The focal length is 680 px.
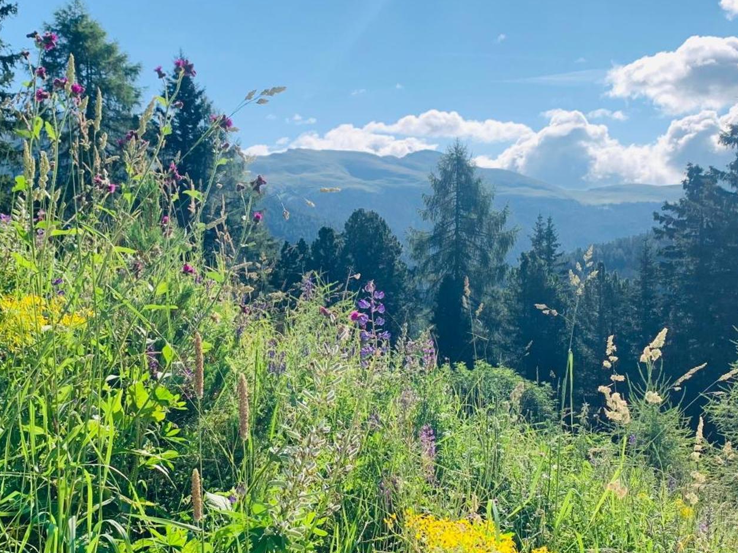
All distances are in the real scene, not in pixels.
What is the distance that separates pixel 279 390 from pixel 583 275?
134 inches

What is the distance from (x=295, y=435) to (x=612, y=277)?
42531mm

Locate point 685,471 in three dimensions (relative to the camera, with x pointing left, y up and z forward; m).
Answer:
(-2.52, -1.56, 5.44)

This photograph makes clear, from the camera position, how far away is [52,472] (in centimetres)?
175

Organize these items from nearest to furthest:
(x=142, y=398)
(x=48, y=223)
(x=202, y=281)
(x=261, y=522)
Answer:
(x=261, y=522) < (x=142, y=398) < (x=48, y=223) < (x=202, y=281)

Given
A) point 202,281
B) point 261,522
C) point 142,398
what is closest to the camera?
point 261,522

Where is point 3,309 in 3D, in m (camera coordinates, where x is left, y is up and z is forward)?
(1.24, -0.11, 2.27)

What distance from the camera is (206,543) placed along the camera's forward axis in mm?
1528

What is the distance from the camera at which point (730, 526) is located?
365 centimetres

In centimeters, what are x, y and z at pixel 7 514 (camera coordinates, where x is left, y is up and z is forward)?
(86, -57, 155)

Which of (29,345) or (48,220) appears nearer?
(29,345)

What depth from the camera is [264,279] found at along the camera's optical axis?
493 centimetres

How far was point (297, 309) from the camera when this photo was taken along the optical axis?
18.7 feet

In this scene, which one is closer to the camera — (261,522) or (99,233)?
(261,522)

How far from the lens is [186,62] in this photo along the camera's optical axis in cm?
409

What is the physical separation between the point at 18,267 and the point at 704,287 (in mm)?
33401

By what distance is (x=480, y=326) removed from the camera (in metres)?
5.24

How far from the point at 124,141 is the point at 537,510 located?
2.90 metres

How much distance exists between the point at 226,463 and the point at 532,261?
3884cm

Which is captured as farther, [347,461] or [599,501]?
[599,501]

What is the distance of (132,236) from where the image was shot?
14.0 ft

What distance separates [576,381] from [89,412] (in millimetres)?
32192

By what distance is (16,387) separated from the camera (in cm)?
182
